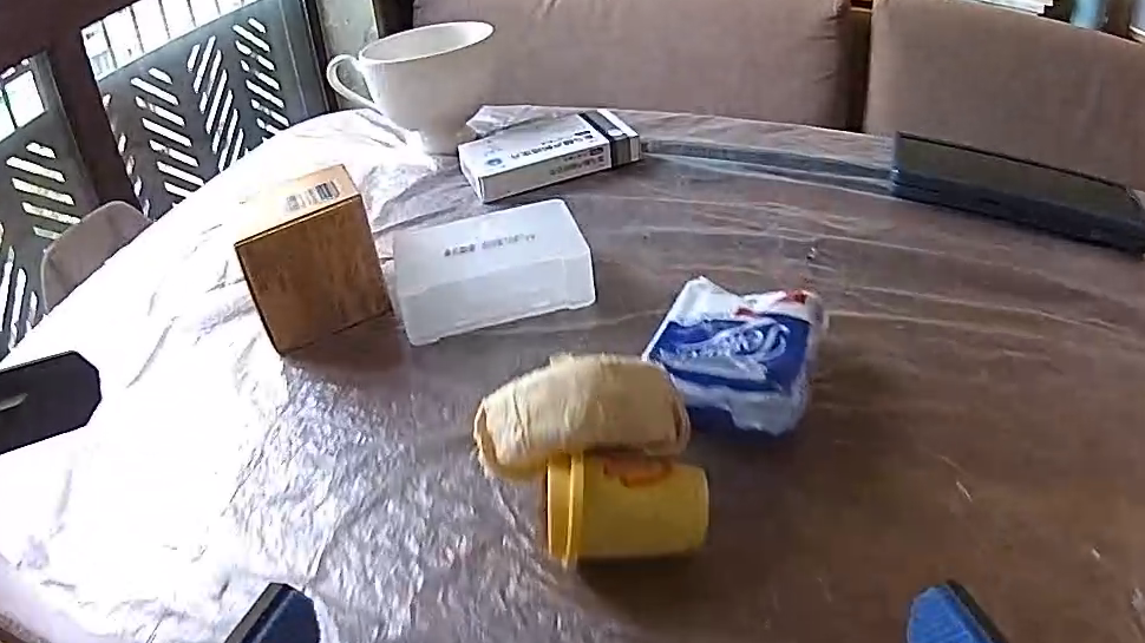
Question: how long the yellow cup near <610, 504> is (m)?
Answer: Around 0.044 m, longest side.

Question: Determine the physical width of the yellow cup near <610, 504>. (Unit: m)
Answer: I'd say 0.029 m.

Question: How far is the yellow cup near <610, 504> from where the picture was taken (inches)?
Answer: I'd estimate 7.5 in.

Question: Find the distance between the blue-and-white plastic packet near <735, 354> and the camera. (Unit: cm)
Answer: Its depth is about 23.0 cm.

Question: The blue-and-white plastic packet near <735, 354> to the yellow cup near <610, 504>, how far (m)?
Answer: The distance is about 0.069 m.

